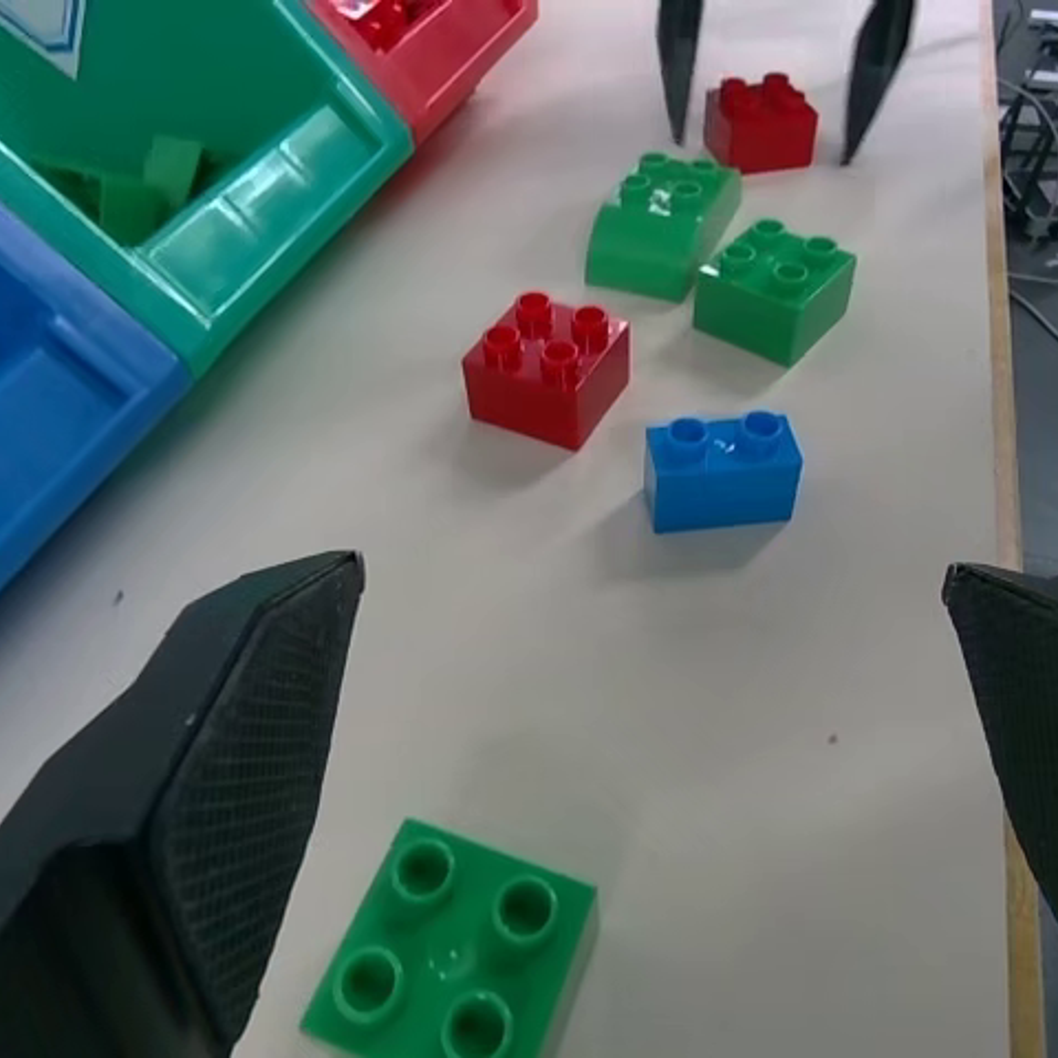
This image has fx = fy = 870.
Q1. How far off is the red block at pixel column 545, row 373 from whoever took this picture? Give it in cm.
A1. Approx. 20.9 centimeters

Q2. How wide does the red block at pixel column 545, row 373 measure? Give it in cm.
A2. Approx. 4.0 centimeters

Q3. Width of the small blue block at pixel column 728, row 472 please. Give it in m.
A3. Approx. 0.023 meters

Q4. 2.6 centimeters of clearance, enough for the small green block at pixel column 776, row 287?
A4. No

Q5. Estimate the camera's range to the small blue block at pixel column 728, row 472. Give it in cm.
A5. Approx. 18.8 centimeters

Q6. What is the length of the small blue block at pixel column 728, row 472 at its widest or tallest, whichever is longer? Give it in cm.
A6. Approx. 3.4 centimeters

